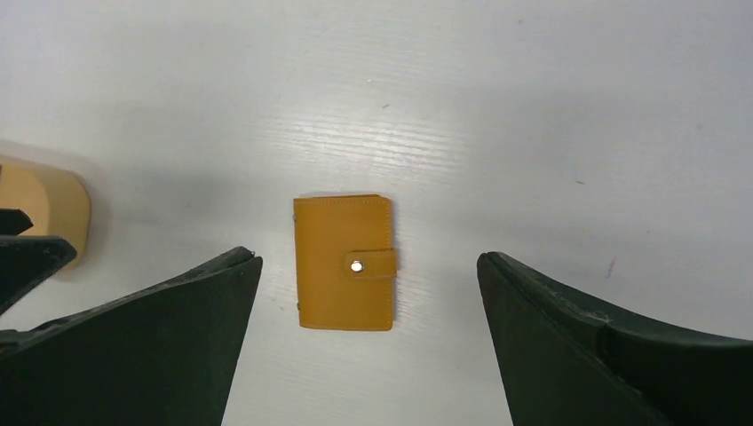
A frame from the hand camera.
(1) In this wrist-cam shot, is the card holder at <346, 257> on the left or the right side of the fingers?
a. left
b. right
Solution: a
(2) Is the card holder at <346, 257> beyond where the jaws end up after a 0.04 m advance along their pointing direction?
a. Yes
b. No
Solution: a
